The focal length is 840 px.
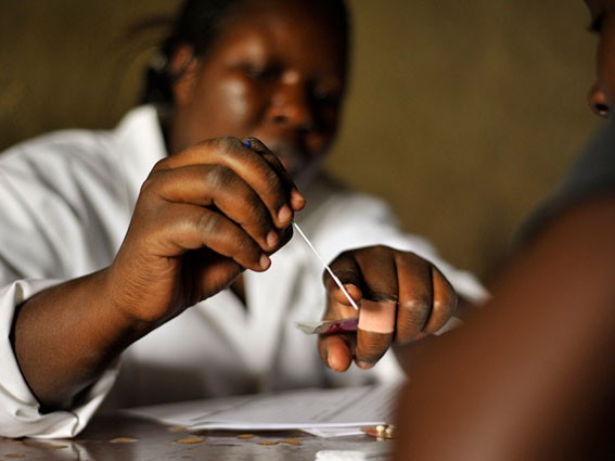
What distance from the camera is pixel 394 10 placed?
2.22m

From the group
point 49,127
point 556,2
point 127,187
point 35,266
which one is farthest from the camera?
point 556,2

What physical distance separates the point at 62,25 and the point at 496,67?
1.10 meters

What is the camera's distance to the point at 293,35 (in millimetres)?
1179

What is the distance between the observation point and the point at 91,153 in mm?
1211

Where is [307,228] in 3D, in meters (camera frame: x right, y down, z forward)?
(0.00, 0.00, 1.37)

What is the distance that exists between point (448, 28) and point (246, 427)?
1.72m

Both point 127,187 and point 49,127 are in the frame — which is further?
point 49,127

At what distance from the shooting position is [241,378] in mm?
1118

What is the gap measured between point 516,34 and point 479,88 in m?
0.17

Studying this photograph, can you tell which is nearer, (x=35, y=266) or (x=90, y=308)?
(x=90, y=308)

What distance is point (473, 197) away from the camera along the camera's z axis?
87.5 inches

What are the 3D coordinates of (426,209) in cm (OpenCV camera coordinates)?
(32, -5, 222)

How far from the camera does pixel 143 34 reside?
180cm

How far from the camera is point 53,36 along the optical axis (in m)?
1.78

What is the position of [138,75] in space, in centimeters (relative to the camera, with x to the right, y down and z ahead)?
(-39, -35, 191)

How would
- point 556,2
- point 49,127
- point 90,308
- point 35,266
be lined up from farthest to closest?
point 556,2 → point 49,127 → point 35,266 → point 90,308

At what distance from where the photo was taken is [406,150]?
2.22 metres

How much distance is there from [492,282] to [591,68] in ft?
6.81

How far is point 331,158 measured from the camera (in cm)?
219

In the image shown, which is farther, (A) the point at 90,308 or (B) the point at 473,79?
(B) the point at 473,79

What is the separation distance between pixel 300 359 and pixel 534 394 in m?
0.97

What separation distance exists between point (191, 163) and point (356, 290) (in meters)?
0.16
